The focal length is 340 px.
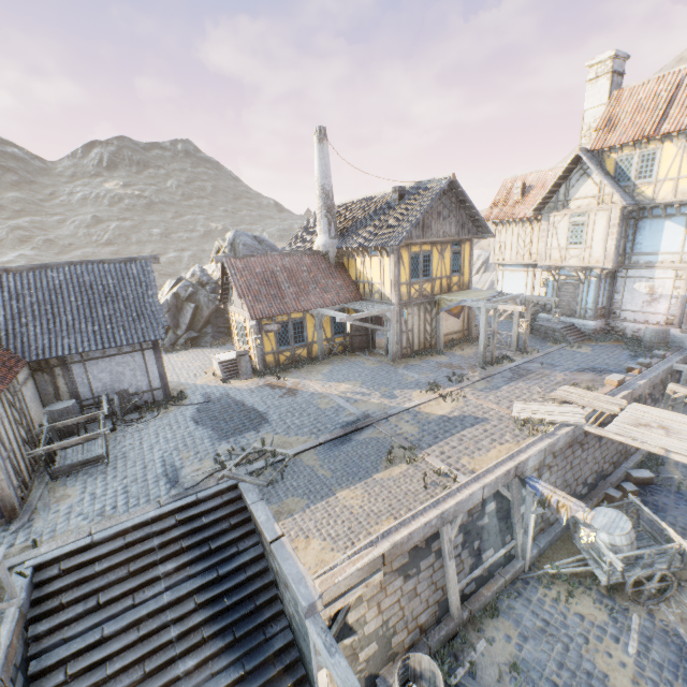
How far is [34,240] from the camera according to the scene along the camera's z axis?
5738cm

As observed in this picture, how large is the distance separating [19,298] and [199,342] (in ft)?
37.2

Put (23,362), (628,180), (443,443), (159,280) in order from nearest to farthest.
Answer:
(443,443), (23,362), (628,180), (159,280)

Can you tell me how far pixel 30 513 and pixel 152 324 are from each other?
712cm

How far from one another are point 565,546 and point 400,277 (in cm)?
1221

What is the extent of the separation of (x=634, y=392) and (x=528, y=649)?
10.1 metres

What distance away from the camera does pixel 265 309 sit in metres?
16.7

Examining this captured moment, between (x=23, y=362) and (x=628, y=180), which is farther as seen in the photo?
(x=628, y=180)

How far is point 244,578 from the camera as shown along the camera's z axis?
808 centimetres

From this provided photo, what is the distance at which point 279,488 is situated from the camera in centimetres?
912

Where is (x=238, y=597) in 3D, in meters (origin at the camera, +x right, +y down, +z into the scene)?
(-2.38, 5.77, 7.81)

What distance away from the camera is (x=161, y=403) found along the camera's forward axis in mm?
14516

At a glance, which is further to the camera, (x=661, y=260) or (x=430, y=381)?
(x=661, y=260)

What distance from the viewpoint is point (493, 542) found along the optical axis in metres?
9.34

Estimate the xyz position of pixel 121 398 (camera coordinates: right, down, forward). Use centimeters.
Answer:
(-881, 220, 1365)

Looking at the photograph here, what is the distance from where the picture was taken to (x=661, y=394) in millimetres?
15375

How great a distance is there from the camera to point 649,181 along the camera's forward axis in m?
16.5

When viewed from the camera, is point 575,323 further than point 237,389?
Yes

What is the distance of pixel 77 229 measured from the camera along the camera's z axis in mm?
65625

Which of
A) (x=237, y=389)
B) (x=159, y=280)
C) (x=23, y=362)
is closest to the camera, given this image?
(x=23, y=362)

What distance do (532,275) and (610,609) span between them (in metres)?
19.8

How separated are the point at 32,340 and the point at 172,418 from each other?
528cm

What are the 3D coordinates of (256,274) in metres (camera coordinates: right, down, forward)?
(-4.46, -3.53, 17.50)
